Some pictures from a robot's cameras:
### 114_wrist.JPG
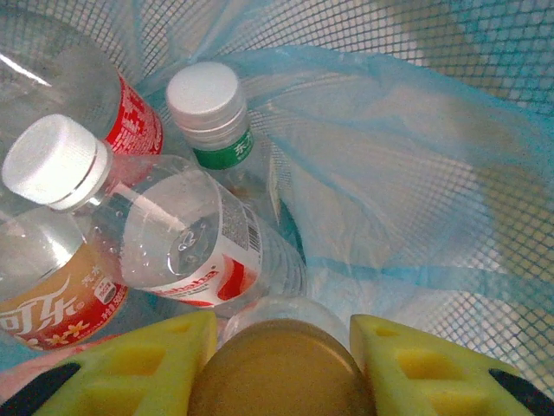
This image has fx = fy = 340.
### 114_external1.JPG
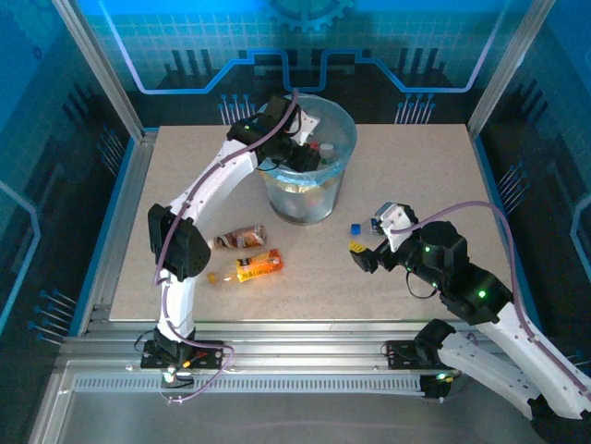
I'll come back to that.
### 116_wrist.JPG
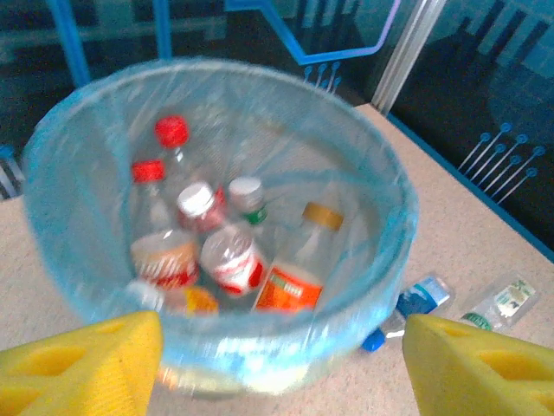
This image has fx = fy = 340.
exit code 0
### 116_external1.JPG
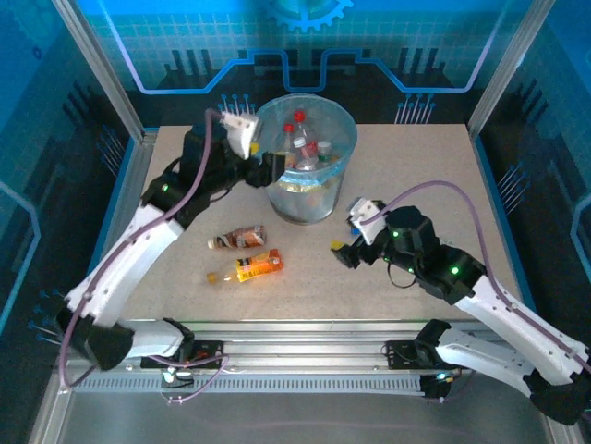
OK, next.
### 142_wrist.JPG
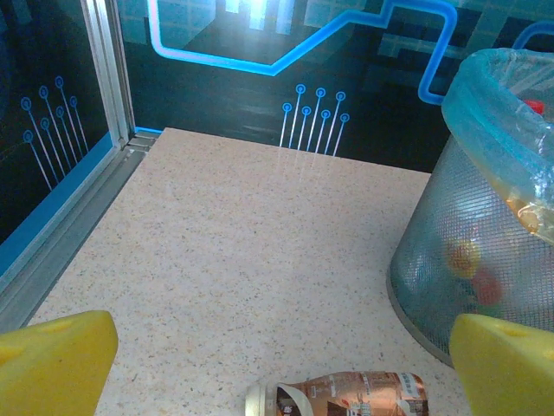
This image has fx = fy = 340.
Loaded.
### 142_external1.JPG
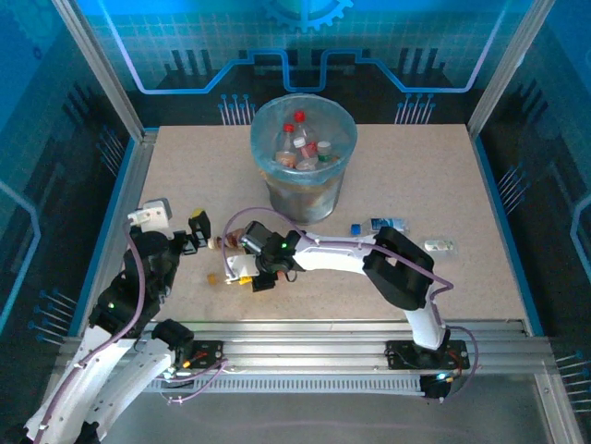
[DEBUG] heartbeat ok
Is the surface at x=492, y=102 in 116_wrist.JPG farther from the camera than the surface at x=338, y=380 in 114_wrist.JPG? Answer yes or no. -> Yes.
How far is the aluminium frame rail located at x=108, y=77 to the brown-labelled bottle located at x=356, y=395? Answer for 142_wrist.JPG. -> About 61.7 cm.
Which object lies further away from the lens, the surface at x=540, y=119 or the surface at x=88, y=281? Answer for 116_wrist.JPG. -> The surface at x=540, y=119.
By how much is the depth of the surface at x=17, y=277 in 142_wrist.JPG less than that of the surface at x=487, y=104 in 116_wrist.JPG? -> 26.1 cm.
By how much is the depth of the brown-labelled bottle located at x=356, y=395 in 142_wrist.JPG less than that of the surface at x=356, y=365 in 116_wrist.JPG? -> 14.7 cm.
